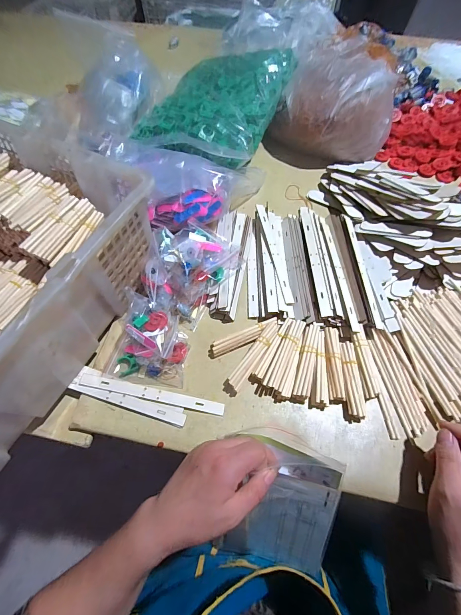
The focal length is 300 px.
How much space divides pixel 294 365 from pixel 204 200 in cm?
29.0

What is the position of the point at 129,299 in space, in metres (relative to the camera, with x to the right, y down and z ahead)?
(-0.148, -0.011, 0.434)

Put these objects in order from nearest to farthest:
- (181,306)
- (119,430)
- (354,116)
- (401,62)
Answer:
(119,430) → (181,306) → (354,116) → (401,62)

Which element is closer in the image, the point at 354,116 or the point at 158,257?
the point at 158,257

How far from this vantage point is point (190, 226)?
0.484 metres

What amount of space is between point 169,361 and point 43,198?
285mm

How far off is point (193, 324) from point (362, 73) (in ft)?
1.778

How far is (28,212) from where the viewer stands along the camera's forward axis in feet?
1.302

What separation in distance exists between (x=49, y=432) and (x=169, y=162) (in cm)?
43.3

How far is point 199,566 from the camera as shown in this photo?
411 mm

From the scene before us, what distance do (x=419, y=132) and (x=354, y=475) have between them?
711 millimetres

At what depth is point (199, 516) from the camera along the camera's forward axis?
0.277 meters

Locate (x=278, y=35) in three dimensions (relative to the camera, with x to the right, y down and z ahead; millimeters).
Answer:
(123, -702, 765)

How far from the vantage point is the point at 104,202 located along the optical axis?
42.0 cm

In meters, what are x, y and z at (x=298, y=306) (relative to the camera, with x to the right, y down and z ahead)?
(0.102, -0.002, 0.443)

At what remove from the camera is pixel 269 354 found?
16.10 inches

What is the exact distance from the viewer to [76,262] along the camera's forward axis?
0.296 meters

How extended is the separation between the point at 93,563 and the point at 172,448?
0.422 feet

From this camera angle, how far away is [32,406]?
35.8cm

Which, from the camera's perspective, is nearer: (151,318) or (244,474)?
(244,474)

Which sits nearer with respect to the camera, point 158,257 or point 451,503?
point 451,503

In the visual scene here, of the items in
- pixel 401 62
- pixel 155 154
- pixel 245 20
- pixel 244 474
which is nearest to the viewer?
pixel 244 474

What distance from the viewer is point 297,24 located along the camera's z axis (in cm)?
62.8
